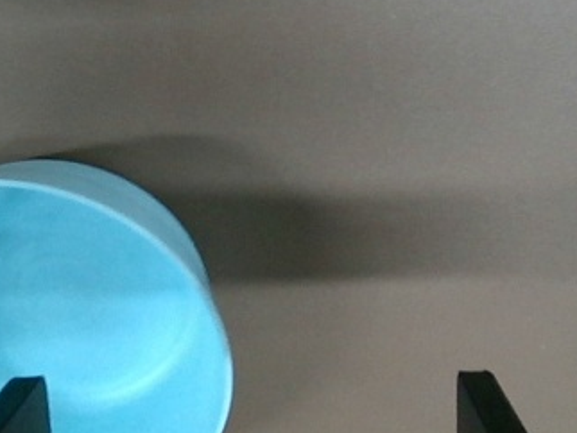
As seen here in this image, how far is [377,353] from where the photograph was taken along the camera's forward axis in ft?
0.82

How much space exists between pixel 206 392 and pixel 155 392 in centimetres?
3.0

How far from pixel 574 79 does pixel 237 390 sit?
6.16 inches

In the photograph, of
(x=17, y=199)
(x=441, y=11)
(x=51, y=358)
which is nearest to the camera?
(x=441, y=11)

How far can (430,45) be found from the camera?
204 millimetres

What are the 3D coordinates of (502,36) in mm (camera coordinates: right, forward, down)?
(64, 202, -54)

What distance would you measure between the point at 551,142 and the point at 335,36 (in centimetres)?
7.7

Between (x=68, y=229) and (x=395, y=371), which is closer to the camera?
(x=68, y=229)

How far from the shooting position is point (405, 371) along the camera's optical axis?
253 millimetres

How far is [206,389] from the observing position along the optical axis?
8.70 inches

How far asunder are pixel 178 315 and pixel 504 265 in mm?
111

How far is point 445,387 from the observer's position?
25.6cm

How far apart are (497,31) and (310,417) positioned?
15.2 cm

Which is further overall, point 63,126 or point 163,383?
point 163,383

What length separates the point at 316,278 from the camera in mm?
238

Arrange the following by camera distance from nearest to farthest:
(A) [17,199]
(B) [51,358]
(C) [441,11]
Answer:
(C) [441,11] → (A) [17,199] → (B) [51,358]

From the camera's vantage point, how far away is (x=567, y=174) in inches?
8.71

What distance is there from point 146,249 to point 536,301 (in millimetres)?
134

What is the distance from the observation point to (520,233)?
23.0 cm

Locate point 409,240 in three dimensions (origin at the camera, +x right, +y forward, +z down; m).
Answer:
(0.040, 0.231, 0.008)

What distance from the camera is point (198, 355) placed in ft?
0.76

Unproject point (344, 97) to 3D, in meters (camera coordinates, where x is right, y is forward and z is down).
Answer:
(0.017, 0.210, -0.037)

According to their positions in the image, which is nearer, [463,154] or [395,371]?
[463,154]
